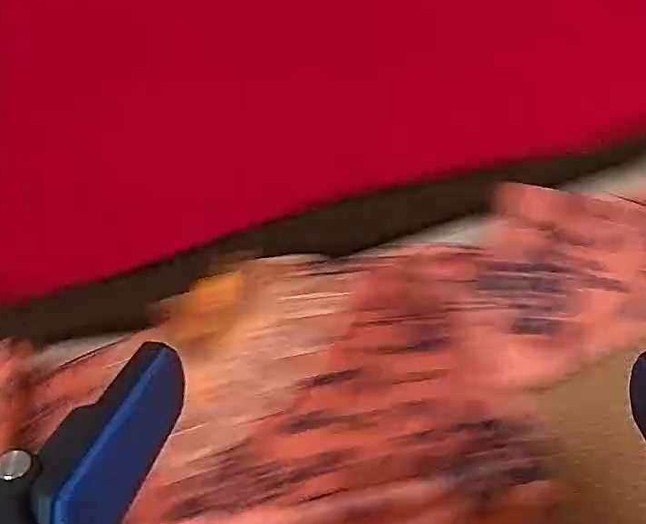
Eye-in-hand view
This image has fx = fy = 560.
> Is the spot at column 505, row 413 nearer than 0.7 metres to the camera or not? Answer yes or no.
Yes.
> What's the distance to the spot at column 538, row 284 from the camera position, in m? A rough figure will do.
0.38 metres.
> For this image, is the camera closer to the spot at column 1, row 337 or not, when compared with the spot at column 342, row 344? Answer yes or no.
No.
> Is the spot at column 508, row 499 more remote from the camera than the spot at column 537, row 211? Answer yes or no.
No.
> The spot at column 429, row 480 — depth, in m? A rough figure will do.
0.29 metres.
